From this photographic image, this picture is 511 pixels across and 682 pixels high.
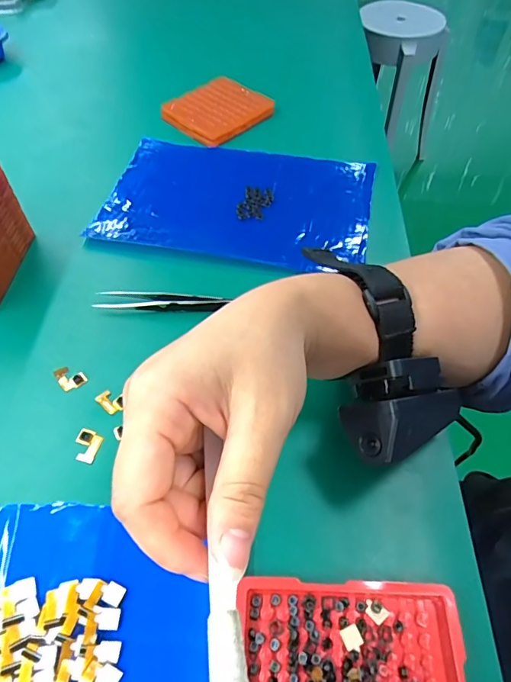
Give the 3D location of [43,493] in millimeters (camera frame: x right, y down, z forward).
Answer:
(-115, 83, 239)

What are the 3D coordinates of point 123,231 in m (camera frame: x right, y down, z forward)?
(-0.106, -0.088, 0.355)

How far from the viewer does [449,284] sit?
24.5 centimetres

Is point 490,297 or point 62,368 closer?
point 490,297

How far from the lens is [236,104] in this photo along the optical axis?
44.9 cm

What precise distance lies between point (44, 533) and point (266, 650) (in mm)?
124

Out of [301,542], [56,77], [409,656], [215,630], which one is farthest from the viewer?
[56,77]

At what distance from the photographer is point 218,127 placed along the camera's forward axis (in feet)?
1.415

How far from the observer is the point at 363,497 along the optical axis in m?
0.239

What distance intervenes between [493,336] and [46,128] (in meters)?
0.464

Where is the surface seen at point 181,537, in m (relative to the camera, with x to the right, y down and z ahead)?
(-0.025, 0.067, 0.151)

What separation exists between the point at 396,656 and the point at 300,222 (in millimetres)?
293

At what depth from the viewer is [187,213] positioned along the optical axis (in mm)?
367

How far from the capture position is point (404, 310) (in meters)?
0.225

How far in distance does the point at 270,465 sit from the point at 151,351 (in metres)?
0.157

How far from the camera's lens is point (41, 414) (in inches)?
10.48

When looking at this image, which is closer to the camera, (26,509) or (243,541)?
(243,541)

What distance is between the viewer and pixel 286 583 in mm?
209

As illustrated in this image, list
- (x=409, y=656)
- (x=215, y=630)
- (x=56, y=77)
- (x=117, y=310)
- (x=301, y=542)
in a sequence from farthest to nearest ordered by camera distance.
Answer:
(x=56, y=77)
(x=117, y=310)
(x=301, y=542)
(x=409, y=656)
(x=215, y=630)

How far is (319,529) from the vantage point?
232 mm

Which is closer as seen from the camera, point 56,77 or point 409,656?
point 409,656

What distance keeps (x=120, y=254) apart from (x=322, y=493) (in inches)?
9.15

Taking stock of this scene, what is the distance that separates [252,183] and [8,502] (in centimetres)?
30.4
